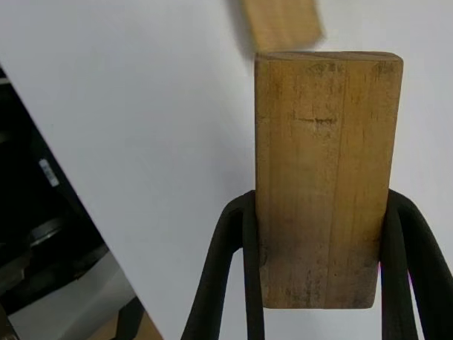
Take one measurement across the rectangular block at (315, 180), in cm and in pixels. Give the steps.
Real size ≈ 3.3 cm
Endpoints: (256, 180), (389, 180)
Apparent size = 389 - 256 = 133 px
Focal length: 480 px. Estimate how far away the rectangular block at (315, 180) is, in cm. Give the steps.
Depth = focal length · real size / apparent size = 480 · 3.3 / 133 = 11.9 cm
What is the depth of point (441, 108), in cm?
27.4
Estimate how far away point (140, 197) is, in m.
0.27
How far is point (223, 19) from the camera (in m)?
0.26
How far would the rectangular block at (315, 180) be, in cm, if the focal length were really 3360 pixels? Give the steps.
Depth = focal length · real size / apparent size = 3360 · 3.3 / 133 = 83.4 cm
